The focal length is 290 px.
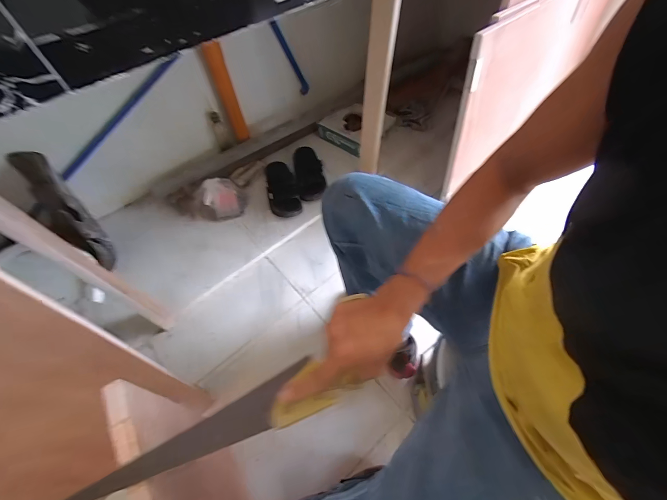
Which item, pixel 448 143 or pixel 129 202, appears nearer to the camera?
pixel 129 202

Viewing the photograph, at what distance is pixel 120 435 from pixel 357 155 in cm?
99.9

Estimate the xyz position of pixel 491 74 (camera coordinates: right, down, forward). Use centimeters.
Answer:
(37.1, -41.2, 69.0)

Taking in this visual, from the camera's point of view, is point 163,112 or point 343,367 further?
point 163,112

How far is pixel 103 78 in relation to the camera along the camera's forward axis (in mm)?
319

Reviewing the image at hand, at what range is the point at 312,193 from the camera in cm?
99.8

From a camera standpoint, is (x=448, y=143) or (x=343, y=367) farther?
(x=448, y=143)

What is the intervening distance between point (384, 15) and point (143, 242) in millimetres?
904

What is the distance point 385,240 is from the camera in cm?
49.5

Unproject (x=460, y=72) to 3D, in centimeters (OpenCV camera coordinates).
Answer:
(51.4, -71.4, 118.7)

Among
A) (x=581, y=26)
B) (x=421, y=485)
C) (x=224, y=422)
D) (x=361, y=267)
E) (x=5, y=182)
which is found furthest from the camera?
(x=581, y=26)

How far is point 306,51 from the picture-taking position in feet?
3.179

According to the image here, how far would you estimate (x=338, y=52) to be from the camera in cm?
108.4

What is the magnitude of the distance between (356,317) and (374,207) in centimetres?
21.8

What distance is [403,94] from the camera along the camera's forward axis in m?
1.147

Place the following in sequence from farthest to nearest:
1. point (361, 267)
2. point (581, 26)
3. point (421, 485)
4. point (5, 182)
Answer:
1. point (581, 26)
2. point (5, 182)
3. point (361, 267)
4. point (421, 485)

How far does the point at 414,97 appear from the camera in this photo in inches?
45.53

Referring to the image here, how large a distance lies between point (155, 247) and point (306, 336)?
54.1cm

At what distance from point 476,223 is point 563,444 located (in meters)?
0.232

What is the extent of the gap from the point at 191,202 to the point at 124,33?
28.92 inches

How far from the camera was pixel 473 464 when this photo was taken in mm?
299

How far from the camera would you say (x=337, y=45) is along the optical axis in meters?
1.050

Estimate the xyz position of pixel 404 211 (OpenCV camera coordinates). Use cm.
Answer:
(11.7, -6.3, 48.7)
